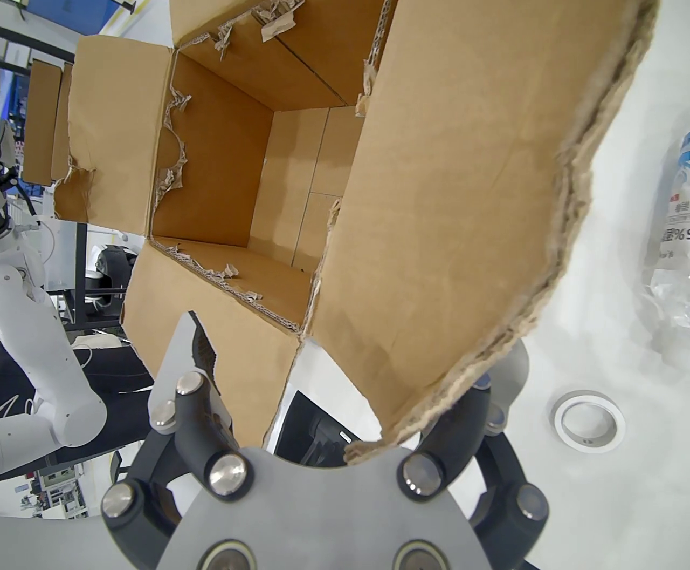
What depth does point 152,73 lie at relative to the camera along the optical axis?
0.951ft

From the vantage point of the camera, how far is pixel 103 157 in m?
0.310

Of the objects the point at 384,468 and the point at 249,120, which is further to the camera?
the point at 249,120

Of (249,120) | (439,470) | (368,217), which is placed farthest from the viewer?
(249,120)

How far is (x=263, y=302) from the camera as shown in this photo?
0.221 metres

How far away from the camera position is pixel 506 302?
0.255ft

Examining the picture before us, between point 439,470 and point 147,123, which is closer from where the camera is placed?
point 439,470

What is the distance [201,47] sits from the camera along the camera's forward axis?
26.5cm

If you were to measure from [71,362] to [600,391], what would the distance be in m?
0.716

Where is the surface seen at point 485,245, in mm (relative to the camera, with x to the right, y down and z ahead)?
(48, -13, 85)

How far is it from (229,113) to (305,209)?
0.564 feet

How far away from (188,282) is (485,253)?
0.851 ft

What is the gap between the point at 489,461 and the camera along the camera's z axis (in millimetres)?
75

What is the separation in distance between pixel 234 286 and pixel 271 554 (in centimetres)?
21.8

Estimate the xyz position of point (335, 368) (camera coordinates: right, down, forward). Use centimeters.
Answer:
(-0.4, 11.8, 37.6)

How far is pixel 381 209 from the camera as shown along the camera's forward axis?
4.87 inches

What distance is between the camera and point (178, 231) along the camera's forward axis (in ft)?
1.179

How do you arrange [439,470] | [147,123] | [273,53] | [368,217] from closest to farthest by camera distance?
[439,470]
[368,217]
[273,53]
[147,123]

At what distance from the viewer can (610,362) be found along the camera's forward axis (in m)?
0.199

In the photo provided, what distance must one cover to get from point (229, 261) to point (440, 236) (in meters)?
0.286

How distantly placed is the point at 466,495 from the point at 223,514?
32.4cm

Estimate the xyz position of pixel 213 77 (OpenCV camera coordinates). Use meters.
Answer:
(-0.162, -0.273, 0.324)

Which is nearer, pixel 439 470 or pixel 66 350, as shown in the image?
pixel 439 470
